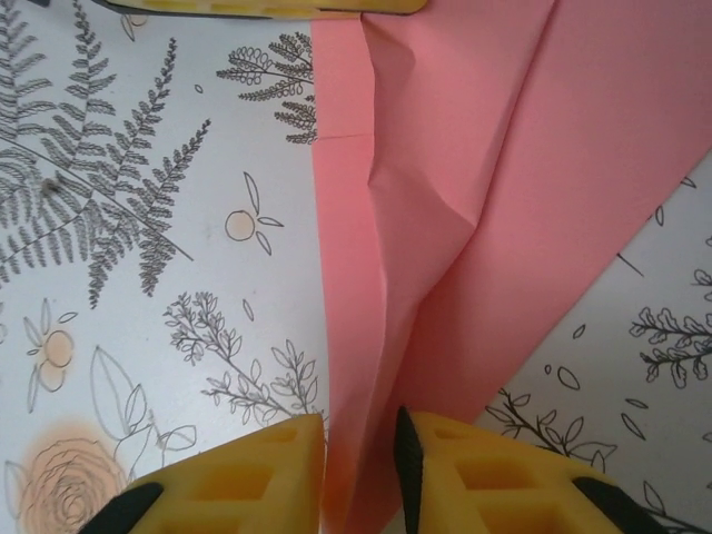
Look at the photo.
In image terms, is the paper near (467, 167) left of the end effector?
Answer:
No
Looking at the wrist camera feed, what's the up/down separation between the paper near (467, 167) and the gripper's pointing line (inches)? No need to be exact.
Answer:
Up: 2 in
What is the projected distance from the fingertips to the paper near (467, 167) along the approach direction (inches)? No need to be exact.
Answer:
1 in
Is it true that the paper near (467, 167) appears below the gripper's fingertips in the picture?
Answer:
No
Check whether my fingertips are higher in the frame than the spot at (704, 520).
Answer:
Yes
